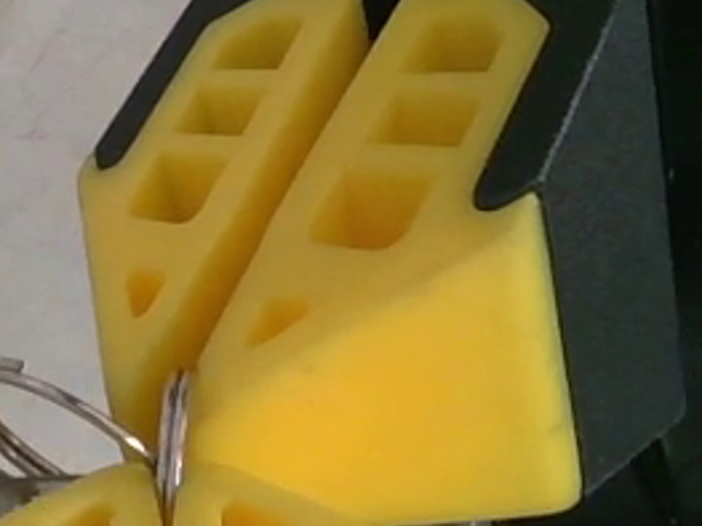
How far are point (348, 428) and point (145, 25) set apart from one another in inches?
17.02

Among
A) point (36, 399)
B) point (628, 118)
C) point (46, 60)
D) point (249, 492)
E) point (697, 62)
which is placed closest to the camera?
point (249, 492)

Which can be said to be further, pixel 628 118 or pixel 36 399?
pixel 36 399

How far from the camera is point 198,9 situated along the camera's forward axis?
0.138 metres

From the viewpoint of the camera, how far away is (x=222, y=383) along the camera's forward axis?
9.6cm

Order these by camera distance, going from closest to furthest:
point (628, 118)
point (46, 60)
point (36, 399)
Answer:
point (628, 118)
point (36, 399)
point (46, 60)

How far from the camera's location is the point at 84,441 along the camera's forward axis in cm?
36.6

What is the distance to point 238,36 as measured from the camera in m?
0.128

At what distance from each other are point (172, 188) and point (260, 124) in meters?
0.013

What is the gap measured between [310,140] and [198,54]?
0.86 inches

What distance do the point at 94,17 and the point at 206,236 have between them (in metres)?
0.401

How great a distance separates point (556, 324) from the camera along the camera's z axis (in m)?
0.101

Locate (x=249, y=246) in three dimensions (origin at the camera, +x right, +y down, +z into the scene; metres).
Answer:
(-0.011, -0.002, 0.109)

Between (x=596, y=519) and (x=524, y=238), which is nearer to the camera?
(x=524, y=238)

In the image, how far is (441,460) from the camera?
103mm

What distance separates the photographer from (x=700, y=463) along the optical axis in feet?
1.333

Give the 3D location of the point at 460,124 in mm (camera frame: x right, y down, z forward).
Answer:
(11, -14, 108)

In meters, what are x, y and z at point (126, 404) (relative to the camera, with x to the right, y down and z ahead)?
(-0.021, 0.013, 0.098)

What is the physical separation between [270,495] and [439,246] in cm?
2.7

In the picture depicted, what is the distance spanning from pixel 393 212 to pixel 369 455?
2.3 cm

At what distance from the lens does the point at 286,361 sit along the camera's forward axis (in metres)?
0.095

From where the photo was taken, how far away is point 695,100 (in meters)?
0.143

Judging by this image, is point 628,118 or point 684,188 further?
point 684,188
